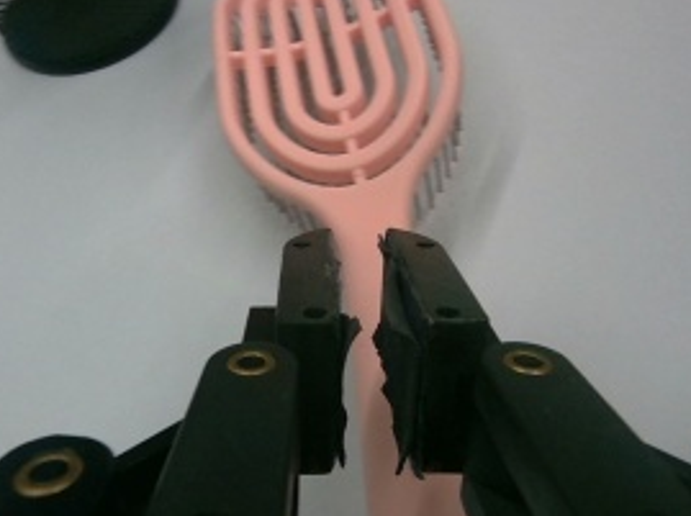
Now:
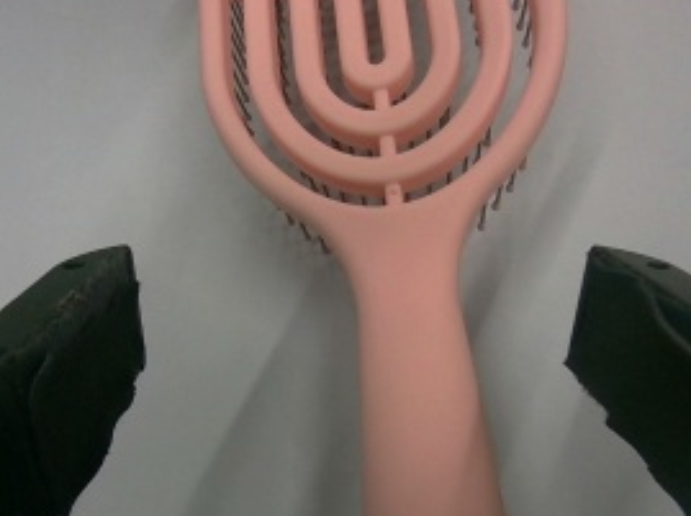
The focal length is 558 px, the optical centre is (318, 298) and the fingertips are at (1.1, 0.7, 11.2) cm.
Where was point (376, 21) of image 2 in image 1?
[336, 71]
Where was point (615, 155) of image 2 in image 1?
[528, 153]
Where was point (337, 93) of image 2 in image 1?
[314, 118]
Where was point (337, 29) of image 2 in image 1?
[310, 79]
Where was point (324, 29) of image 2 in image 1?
[302, 81]
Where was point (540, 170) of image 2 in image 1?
[474, 165]
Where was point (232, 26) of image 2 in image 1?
[239, 89]
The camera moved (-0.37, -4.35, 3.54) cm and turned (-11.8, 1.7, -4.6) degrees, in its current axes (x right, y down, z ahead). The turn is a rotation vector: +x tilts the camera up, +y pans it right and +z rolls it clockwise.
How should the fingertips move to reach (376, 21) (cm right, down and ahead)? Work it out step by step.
Match in image 1: (336, 71)
Lens distortion: small
Corrected for the turn = (336, 71) rotated by (11.8, -1.7, 4.6) degrees = (346, -75)
Disparity in y = -75 - 21 = -96 px
Pixels from centre = -75 - 298 = -373 px
Depth = (focal length × move down - pixels from centre × move ahead) / disparity = (558 × (-4.35) - (-373) × 3.54) / (-96) = (-2427.3 - (-1320.42)) / (-96) = -1106.88 / (-96) = 11.5 cm
Right of the camera = (x - centre x) × depth / focal length = (376 - 318) × 11.5 / 558 = 1.2 cm
Down from the camera = (y - centre y) × depth / focal length = (21 - 298) × 11.5 / 558 = -5.7 cm
Offset = (right, down, depth) - fingertips = (1.2, -5.7, 11.5) - (1.1, 0.7, 11.2) = (0.1, -6.4, 0.3) cm
Is that point where the fingertips would close? no
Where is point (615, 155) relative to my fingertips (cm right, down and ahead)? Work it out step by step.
Match in image 1: (528, 153)
Lens distortion: small
Corrected for the turn = (528, 153) rotated by (11.8, -1.7, 4.6) degrees = (541, 43)
Disparity in y = 43 - 155 = -112 px
Pixels from centre = 43 - 298 = -255 px
Depth = (focal length × move down - pixels from centre × move ahead) / disparity = (558 × (-4.35) - (-255) × 3.54) / (-112) = (-2427.3 - (-902.7)) / (-112) = -1524.6 / (-112) = 13.6 cm
Right of the camera = (x - centre x) × depth / focal length = (615 - 318) × 13.6 / 558 = 7.2 cm
Down from the camera = (y - centre y) × depth / focal length = (155 - 298) × 13.6 / 558 = -3.5 cm
Offset = (right, down, depth) - fingertips = (7.2, -3.5, 13.6) - (1.1, 0.7, 11.2) = (6.1, -4.2, 2.4) cm
Is that point where the fingertips would close? no
